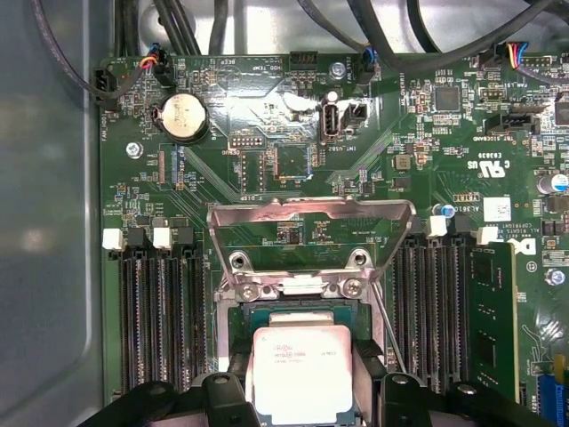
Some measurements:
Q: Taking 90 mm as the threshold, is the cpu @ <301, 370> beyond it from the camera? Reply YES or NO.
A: YES
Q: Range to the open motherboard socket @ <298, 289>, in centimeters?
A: approx. 15.7 cm
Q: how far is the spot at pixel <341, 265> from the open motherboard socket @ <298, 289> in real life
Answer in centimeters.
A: approx. 2.4 cm
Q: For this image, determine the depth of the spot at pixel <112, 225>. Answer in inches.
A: approx. 6.3 in
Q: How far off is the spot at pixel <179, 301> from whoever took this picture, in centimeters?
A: approx. 15.9 cm
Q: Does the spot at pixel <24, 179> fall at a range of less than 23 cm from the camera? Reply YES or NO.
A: YES
